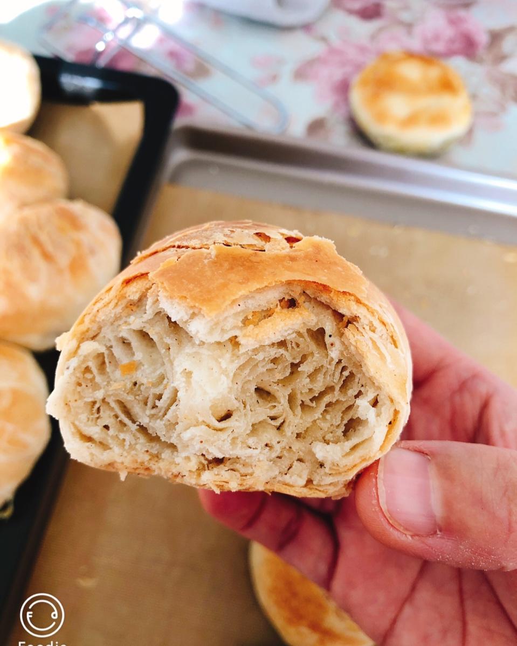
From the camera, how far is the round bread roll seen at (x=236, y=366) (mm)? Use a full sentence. The distance from the camera to the round bread roll seen at (x=236, y=366) is 158 millimetres.
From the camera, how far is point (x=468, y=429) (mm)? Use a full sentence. The distance from the camera to point (x=468, y=429) is 216 millimetres.
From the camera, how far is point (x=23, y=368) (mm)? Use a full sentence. The distance from the camera to point (x=23, y=368) is 231 millimetres.
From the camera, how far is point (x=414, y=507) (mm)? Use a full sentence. The distance from the camera to point (x=414, y=507) is 164 millimetres.
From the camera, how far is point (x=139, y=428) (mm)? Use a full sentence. The distance from the camera to point (x=139, y=428) is 168 millimetres.
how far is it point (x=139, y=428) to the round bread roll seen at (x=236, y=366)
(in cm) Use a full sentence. From point (x=139, y=428) to the round bread roll seen at (x=236, y=366) it is 3 centimetres.
